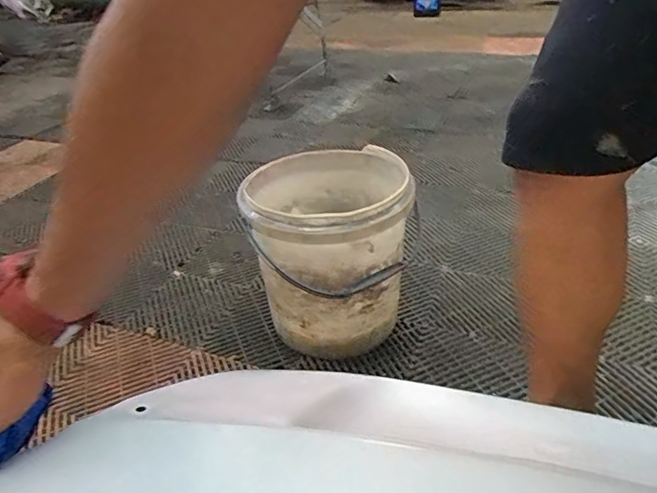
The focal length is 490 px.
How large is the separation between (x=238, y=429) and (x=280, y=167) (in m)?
0.657

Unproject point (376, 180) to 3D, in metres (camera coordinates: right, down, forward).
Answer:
(0.091, -0.123, 0.910)

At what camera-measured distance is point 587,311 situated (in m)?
0.545

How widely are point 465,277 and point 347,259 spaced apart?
0.415 meters

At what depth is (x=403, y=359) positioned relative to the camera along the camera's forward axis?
2.943 ft

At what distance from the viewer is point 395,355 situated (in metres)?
0.906

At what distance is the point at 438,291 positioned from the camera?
1049 millimetres

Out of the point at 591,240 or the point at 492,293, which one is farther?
the point at 492,293

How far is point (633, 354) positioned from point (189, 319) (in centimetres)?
84.6

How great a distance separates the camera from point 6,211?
143.1 cm

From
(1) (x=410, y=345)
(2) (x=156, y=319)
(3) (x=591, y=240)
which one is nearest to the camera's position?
(3) (x=591, y=240)

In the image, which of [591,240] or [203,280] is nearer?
[591,240]

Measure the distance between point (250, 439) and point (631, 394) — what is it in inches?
28.43

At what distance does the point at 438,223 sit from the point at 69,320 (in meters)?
1.048

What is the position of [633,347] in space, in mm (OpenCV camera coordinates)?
(543, 179, 866)

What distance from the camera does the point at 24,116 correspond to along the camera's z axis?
211.9 cm

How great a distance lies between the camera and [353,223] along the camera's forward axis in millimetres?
726

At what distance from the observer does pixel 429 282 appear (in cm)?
108.0

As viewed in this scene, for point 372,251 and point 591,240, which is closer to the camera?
point 591,240

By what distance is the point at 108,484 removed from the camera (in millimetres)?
310

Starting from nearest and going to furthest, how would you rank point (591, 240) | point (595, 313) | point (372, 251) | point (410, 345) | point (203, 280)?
1. point (591, 240)
2. point (595, 313)
3. point (372, 251)
4. point (410, 345)
5. point (203, 280)

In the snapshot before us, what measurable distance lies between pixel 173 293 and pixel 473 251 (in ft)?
2.344

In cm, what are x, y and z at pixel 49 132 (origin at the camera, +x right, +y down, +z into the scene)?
(-119.2, -48.9, 208.3)
